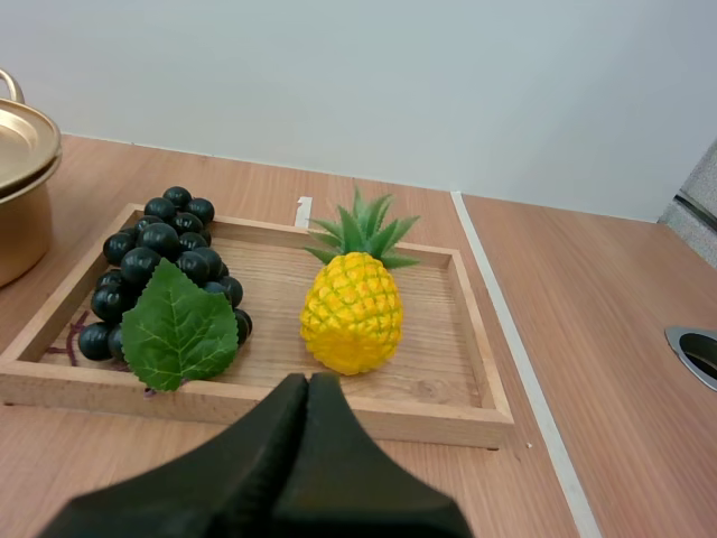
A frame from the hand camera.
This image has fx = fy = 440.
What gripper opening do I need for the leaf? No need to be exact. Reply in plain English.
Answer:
Approximately 5cm.
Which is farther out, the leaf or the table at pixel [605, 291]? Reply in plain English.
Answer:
The table is further.
